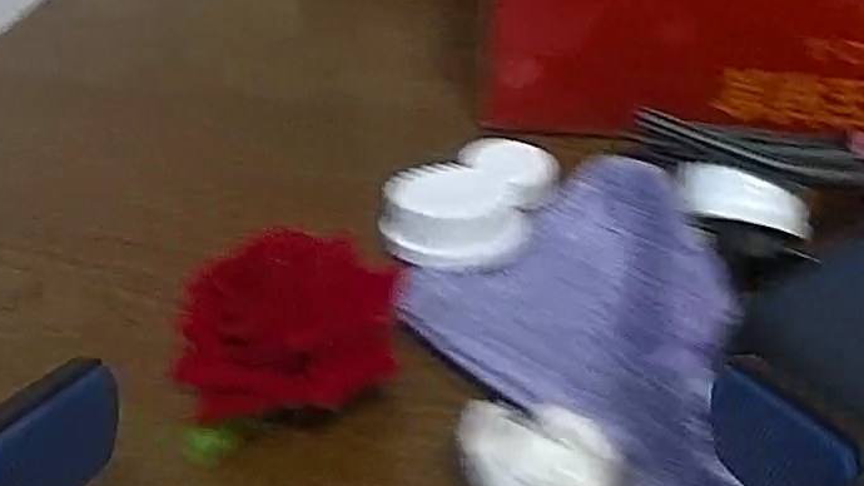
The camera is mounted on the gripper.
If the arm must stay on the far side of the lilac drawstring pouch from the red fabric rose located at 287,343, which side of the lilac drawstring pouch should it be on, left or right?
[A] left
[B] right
[B] right
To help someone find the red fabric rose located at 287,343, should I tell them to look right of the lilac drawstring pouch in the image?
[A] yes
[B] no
[B] no
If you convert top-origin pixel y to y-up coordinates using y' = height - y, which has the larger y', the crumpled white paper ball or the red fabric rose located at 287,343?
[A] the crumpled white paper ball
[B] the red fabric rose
[B] the red fabric rose
